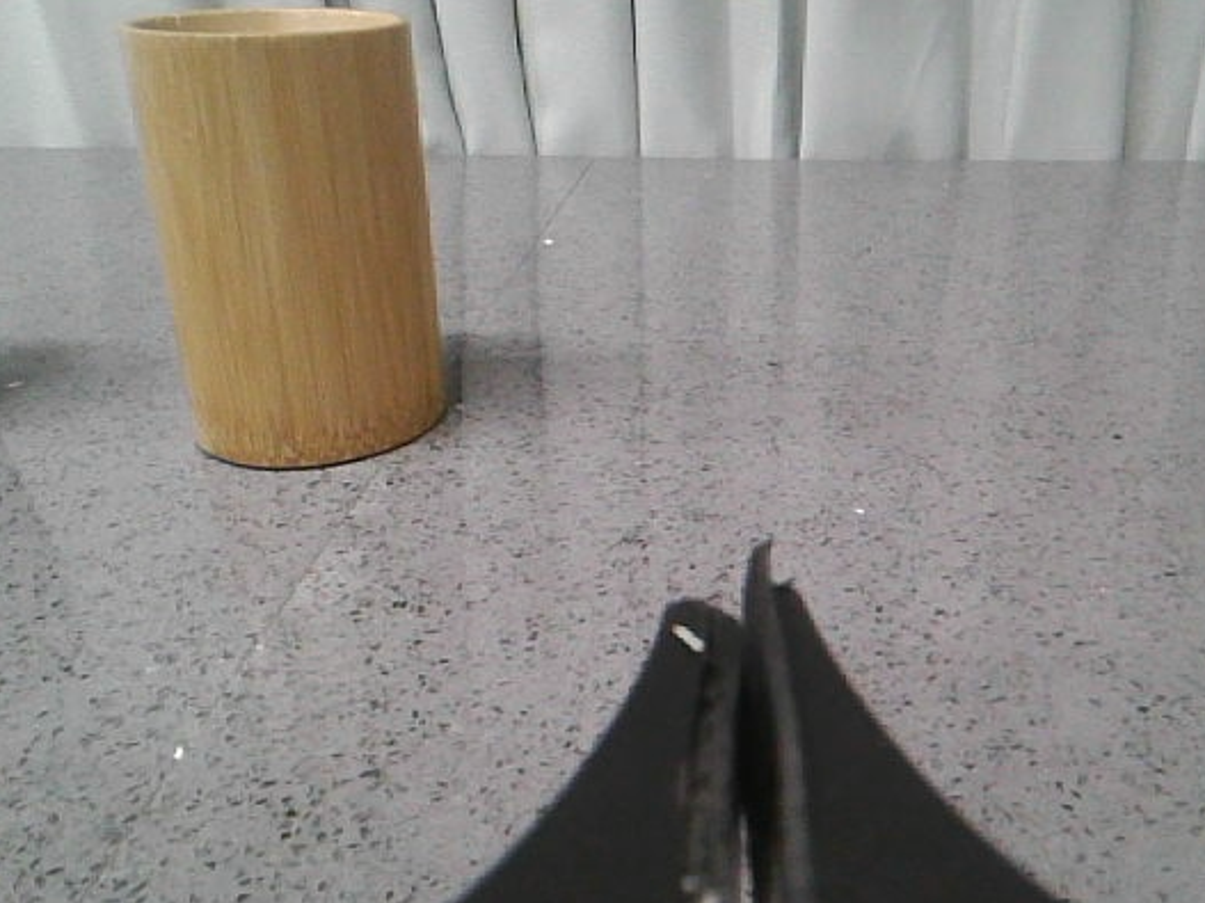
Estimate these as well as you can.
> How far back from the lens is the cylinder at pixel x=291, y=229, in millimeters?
324
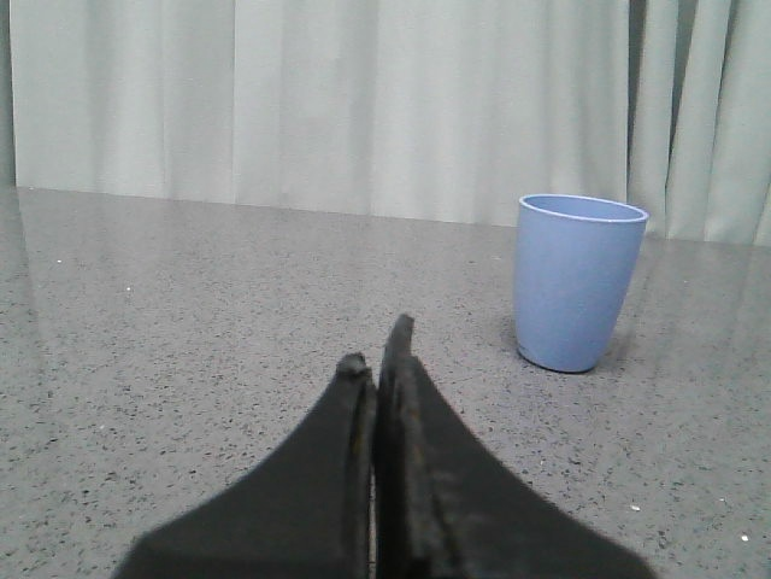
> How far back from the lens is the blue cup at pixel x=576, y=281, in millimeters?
356
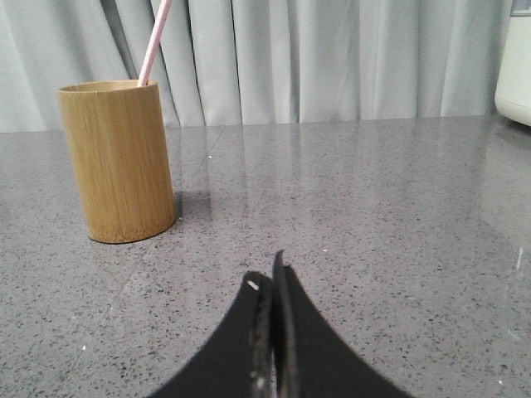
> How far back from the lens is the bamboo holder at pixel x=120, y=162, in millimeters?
332
